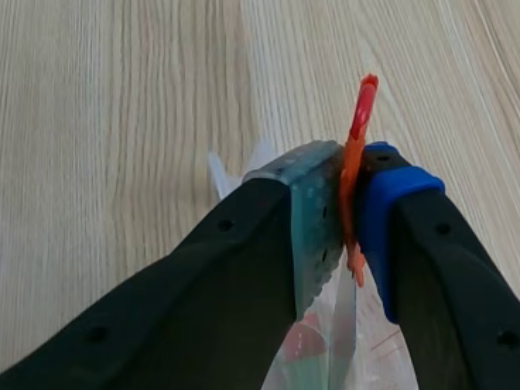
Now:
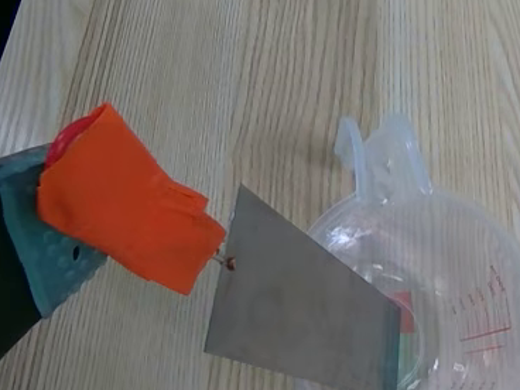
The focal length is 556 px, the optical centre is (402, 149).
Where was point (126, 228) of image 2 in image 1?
moved
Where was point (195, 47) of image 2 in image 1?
[57, 107]
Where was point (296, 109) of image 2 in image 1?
[173, 153]
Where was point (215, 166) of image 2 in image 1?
[94, 225]
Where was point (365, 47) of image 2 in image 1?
[237, 79]
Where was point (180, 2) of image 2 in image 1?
[34, 63]
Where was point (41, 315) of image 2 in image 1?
on the gripper
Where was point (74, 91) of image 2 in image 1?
out of view
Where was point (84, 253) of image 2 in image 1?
on the gripper
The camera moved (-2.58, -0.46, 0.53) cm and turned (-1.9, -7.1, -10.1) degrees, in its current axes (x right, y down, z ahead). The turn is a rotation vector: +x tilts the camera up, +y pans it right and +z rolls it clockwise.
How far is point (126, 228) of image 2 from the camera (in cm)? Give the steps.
Same point in image 1: it moved, so can't triangulate
Estimated depth ≈ 9.0 cm
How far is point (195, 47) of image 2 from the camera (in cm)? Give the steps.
Same point in image 1: (57, 107)
Lens distortion: too large to triangulate
Estimated depth ≈ 31.9 cm
